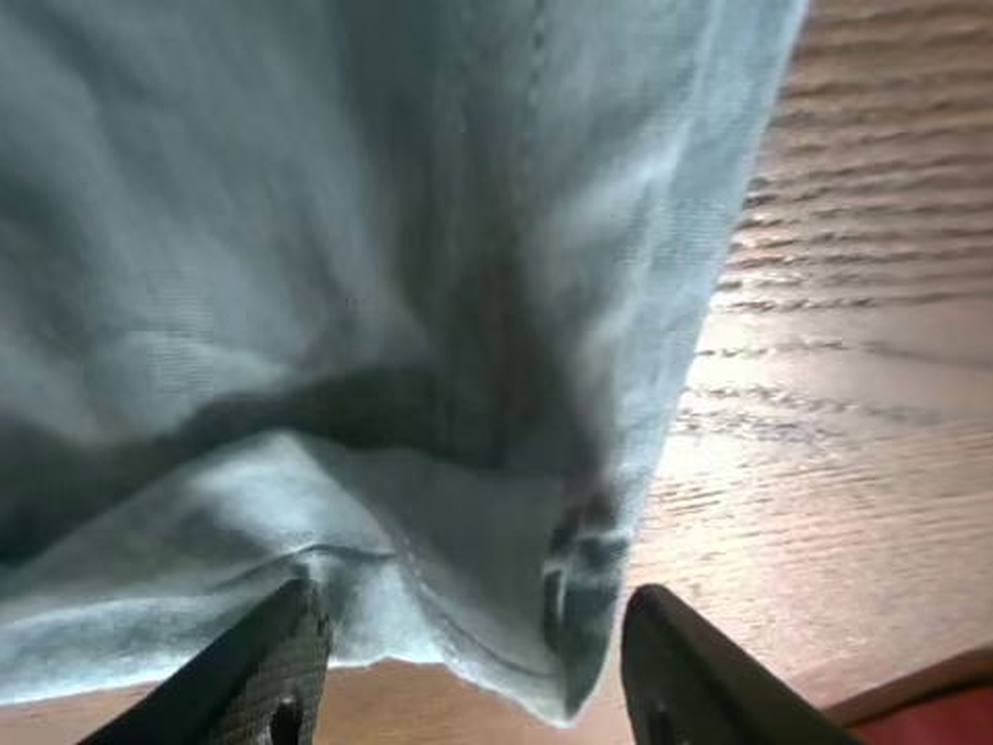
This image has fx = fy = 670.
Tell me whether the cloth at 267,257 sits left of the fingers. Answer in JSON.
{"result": true}

